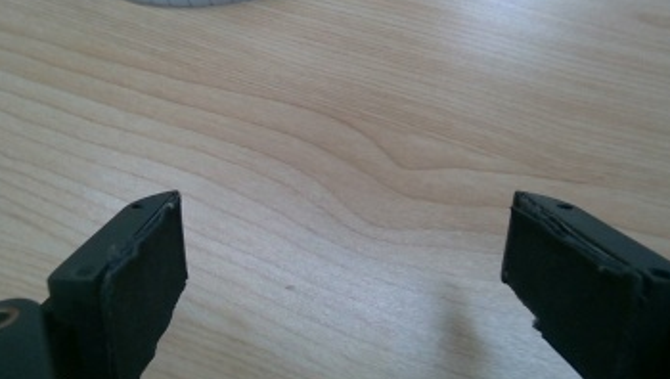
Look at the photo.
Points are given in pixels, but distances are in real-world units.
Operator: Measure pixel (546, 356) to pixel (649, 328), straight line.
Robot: 6.0cm
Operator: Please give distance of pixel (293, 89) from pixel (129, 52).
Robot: 7.7cm
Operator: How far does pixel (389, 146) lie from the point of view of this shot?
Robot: 15.2cm
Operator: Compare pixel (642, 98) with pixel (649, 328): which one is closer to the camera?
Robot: pixel (649, 328)
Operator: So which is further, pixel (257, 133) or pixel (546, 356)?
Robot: pixel (257, 133)
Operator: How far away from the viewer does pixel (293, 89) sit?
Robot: 16.5cm
